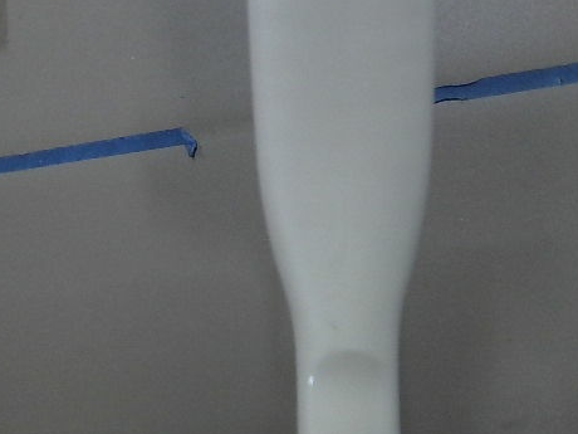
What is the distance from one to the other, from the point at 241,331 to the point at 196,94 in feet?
0.444

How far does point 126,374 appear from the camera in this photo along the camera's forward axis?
0.335m

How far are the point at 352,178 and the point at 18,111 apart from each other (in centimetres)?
29.5

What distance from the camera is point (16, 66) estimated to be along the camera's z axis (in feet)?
1.149

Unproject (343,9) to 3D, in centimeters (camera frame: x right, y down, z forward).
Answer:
(1.1, -4.2, 11.7)

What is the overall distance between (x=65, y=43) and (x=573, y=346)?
327mm

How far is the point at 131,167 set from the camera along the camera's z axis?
336 millimetres

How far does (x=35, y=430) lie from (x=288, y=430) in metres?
0.152

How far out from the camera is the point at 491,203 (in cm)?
29.9

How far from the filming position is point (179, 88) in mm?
331

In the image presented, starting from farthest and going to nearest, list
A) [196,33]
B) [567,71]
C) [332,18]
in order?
[196,33]
[567,71]
[332,18]

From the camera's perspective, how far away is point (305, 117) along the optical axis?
0.120 metres

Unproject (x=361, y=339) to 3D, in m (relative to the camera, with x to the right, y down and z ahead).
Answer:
(0.015, 0.026, 0.124)

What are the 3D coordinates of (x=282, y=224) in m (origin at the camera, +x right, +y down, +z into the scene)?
(-0.001, 0.002, 0.124)

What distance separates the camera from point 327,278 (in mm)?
123

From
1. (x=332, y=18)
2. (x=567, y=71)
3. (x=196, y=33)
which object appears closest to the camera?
(x=332, y=18)

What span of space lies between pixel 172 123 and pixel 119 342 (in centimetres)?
12.9

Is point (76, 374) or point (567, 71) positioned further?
point (76, 374)

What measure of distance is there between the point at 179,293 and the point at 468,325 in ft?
0.518

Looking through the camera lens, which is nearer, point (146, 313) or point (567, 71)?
point (567, 71)

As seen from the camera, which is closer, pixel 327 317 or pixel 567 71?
pixel 327 317

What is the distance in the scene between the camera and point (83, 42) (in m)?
0.343

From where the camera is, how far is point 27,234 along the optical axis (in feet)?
1.140
